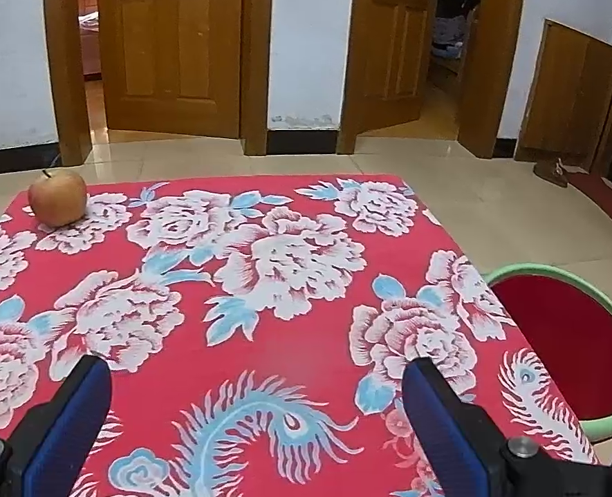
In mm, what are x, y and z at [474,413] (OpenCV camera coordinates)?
(40, 38, 88)

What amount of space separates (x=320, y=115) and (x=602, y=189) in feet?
6.15

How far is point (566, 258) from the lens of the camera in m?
1.51

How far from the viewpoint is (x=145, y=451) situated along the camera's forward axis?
0.775ft

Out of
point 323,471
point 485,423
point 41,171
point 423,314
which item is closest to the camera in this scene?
point 485,423

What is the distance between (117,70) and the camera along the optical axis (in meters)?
1.95

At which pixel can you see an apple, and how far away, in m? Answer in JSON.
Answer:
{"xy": [57, 198], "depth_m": 0.404}

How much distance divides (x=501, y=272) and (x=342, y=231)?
0.20m

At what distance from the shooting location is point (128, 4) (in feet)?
5.72

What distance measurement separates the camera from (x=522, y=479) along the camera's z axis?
0.07 meters

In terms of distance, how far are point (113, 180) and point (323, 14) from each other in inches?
45.74

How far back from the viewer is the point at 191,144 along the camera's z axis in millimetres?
2027

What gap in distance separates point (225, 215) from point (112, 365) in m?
0.23

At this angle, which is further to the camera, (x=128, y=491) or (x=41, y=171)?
(x=41, y=171)

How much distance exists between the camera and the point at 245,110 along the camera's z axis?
189.2 cm

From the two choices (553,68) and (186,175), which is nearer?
(186,175)

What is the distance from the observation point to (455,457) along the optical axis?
0.08 metres

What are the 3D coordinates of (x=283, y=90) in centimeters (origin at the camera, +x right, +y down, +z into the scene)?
(-9.0, -71.4, 183.7)

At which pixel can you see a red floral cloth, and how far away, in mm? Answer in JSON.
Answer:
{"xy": [265, 342], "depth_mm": 329}
